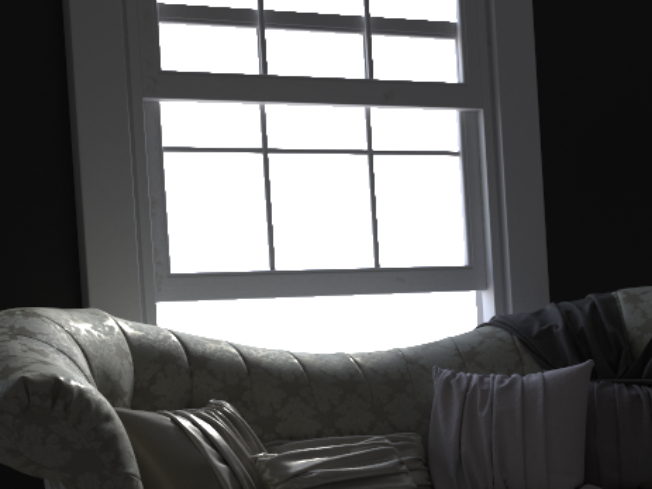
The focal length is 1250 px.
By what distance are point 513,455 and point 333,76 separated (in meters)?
1.73

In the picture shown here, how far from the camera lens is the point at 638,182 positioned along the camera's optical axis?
5.40 meters

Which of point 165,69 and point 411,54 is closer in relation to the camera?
point 165,69

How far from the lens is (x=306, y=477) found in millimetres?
3434

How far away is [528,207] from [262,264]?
3.68 feet

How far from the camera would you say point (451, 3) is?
507cm

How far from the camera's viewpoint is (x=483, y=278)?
5020mm

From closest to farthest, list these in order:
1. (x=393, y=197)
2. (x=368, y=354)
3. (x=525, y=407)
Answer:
(x=525, y=407) → (x=368, y=354) → (x=393, y=197)

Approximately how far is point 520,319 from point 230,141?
1.26 metres

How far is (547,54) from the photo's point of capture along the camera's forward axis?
17.4 feet

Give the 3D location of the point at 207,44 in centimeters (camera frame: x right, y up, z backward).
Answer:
(-43, 72, -469)

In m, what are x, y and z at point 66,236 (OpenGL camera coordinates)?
(-0.91, 0.02, -4.51)

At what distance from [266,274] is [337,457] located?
4.14 feet

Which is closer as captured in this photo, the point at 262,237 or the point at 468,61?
the point at 262,237

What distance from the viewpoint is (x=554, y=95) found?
5.30 metres

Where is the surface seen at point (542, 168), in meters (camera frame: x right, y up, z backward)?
(0.91, 0.32, -5.24)

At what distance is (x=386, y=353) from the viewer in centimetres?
431

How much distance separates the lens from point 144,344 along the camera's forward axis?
383 cm

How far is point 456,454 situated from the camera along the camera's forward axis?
154 inches

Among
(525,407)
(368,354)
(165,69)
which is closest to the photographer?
(525,407)

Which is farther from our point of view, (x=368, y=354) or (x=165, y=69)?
(x=165, y=69)

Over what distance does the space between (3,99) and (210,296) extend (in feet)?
3.22

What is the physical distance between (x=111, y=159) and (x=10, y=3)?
65cm
